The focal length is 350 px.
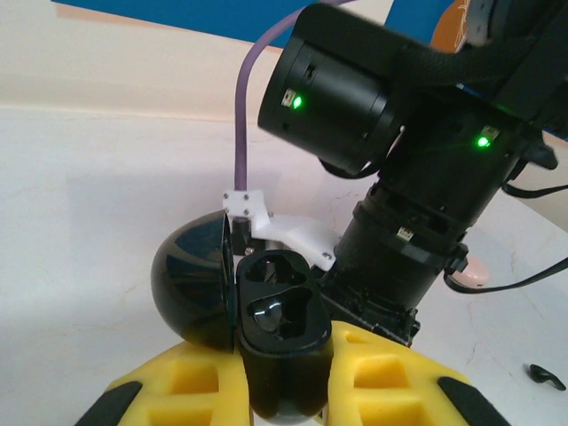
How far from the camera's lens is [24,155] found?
0.371 meters

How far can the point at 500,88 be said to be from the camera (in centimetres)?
13.5

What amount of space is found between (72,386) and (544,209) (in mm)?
831

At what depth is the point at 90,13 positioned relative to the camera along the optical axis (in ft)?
1.457

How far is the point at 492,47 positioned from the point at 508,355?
317 millimetres

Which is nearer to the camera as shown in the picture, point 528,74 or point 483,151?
point 528,74

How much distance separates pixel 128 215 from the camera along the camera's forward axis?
1.126ft

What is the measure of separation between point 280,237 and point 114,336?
0.141m

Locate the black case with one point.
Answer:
[275, 328]

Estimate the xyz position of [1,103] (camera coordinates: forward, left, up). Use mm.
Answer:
(445, 365, 138)

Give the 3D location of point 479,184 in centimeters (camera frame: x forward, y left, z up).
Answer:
(16.3, -9.2, 1.3)

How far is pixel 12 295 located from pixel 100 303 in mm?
57

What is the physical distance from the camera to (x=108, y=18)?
45.6cm

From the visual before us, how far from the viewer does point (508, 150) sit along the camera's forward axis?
0.520 feet

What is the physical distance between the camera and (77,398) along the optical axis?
205mm

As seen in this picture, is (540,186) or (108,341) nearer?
(108,341)

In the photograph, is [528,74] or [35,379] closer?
[528,74]

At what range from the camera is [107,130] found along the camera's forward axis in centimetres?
46.2
